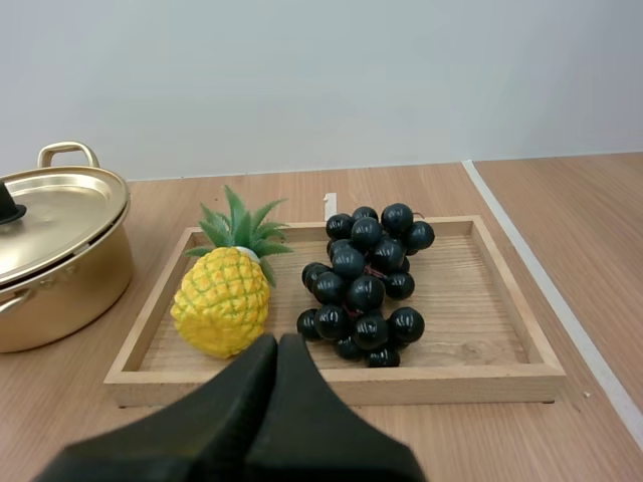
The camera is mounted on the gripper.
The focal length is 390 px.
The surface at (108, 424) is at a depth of 233 millimeters.
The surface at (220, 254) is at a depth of 247 millimeters.
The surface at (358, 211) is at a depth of 304 millimeters.
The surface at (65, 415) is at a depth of 239 millimeters.
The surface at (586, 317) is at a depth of 269 millimeters.
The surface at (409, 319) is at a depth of 222 millimeters.
